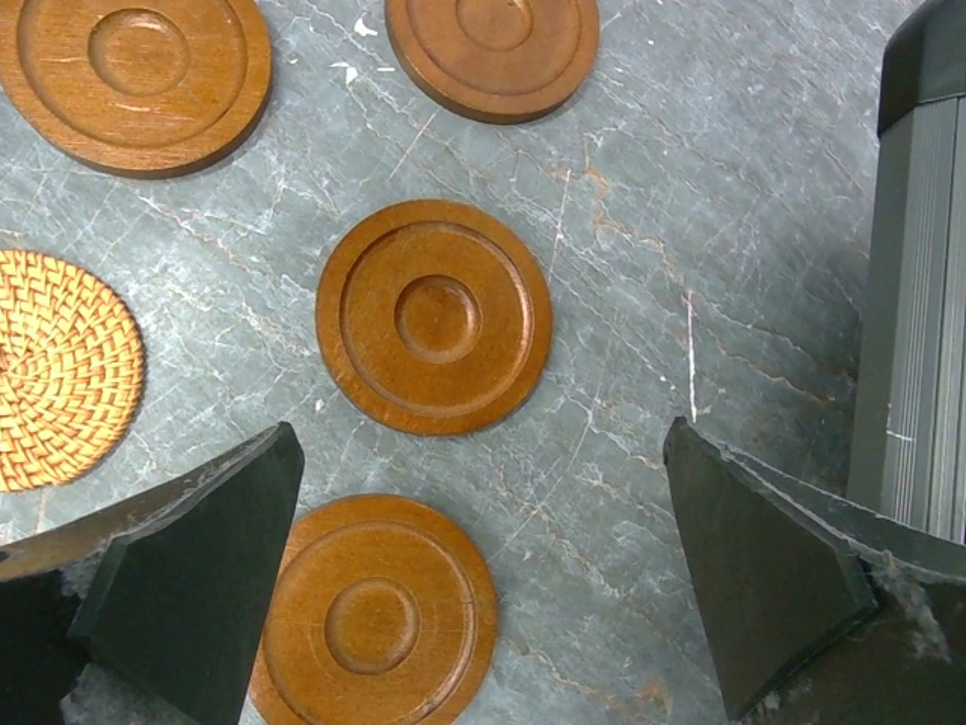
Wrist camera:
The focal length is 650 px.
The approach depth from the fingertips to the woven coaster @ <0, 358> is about 8.3 centimeters.
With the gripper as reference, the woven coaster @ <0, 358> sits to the left.
